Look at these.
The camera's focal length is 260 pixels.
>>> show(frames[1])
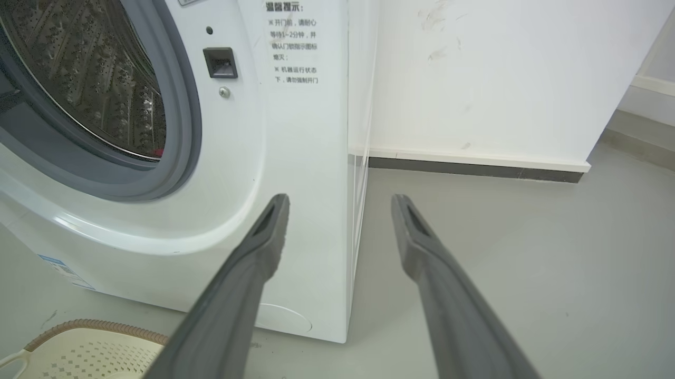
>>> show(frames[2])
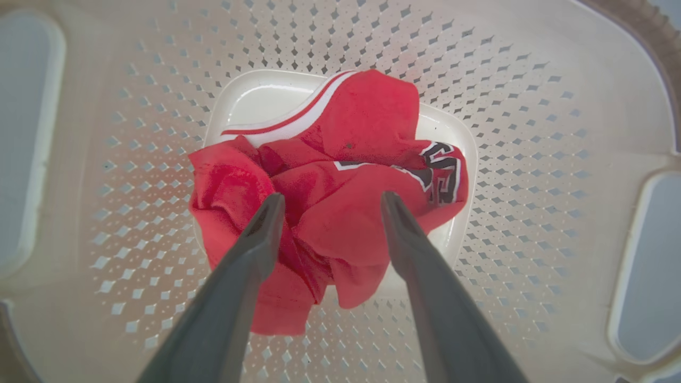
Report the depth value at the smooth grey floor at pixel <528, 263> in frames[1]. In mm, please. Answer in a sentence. The smooth grey floor at pixel <528, 263> in frames[1] appears at a camera distance of 589 millimeters.
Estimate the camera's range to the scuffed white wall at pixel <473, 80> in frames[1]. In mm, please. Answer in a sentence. The scuffed white wall at pixel <473, 80> in frames[1] has a depth from the camera of 685 millimeters.
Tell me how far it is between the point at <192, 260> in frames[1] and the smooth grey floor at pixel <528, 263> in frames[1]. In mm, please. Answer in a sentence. The smooth grey floor at pixel <528, 263> in frames[1] lies at a distance from the point at <192, 260> in frames[1] of about 690 millimeters.
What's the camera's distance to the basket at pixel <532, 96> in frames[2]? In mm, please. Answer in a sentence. As far as I can tell, the basket at pixel <532, 96> in frames[2] is 177 millimeters from the camera.
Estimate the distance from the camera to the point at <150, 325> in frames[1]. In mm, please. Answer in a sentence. The picture puts the point at <150, 325> in frames[1] at a depth of 496 millimeters.
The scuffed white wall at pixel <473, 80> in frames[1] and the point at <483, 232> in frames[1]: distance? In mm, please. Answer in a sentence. As the crow flies, the scuffed white wall at pixel <473, 80> in frames[1] to the point at <483, 232> in frames[1] is 407 millimeters.
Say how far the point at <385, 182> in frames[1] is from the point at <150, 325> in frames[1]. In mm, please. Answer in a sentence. The real-world distance between the point at <385, 182> in frames[1] and the point at <150, 325> in frames[1] is approximately 699 millimeters.
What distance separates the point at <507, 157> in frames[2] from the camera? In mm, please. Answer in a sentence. Measured from the camera, the point at <507, 157> in frames[2] is 230 millimeters away.
